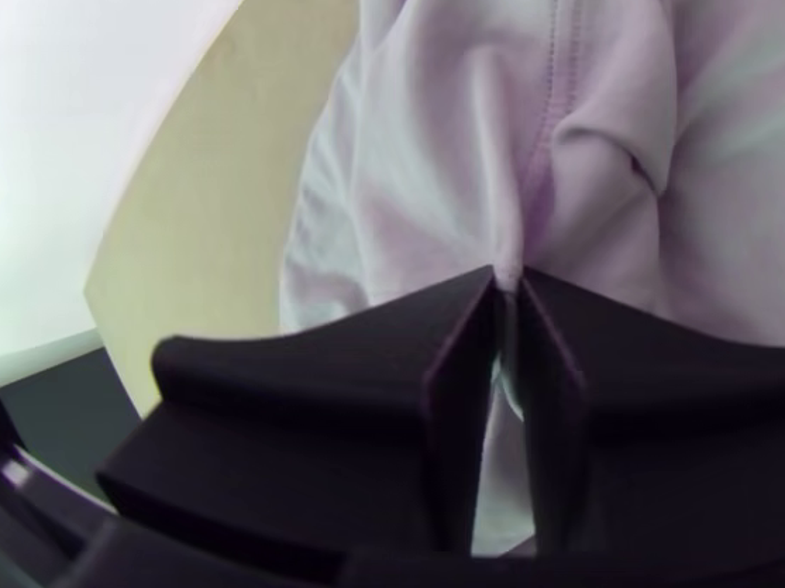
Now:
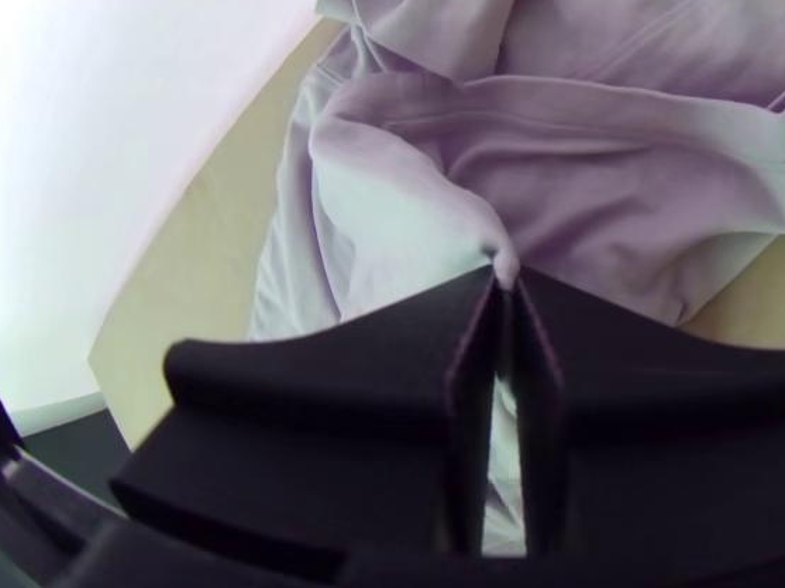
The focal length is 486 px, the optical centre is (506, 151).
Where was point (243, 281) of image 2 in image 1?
[282, 173]
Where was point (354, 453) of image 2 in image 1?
on the gripper
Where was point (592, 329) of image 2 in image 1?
on the gripper
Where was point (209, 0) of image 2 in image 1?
out of view
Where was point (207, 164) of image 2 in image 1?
[241, 13]
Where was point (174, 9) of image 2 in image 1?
out of view
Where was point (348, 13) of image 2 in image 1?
out of view
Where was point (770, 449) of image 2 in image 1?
on the gripper
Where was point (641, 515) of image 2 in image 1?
on the gripper
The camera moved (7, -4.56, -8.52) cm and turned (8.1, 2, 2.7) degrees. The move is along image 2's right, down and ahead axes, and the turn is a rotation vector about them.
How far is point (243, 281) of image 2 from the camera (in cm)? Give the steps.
Match in image 1: (282, 173)
Lens distortion: too large to triangulate
Depth by eye ≈ 30.3 cm
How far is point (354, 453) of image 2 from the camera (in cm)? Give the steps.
Match in image 1: it moves with the camera, so can't triangulate
Depth by eye ≈ 3.5 cm
